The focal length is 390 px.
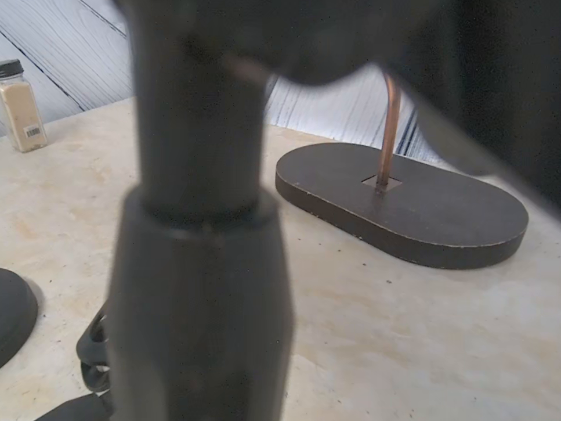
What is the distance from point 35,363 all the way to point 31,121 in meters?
0.408

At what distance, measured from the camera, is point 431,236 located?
305 mm

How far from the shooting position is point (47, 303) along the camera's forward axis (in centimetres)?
25.0

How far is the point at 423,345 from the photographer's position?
239 mm

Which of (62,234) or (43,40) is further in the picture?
(43,40)

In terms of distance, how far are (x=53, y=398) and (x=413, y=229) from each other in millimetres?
265

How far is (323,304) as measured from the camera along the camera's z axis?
0.264 metres

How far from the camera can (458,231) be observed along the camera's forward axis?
31.0 cm

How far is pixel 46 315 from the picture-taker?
0.240 m

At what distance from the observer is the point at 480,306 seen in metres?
0.271

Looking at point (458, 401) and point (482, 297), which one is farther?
point (482, 297)

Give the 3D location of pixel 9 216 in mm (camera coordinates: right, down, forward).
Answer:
(-275, 5, 350)

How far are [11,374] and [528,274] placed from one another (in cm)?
34.2

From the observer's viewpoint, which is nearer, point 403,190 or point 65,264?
point 65,264

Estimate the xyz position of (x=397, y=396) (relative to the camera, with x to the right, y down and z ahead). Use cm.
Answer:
(5.8, 9.0, 20.9)

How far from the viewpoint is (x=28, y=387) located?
0.191 m

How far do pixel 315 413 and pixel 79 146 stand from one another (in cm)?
47.0
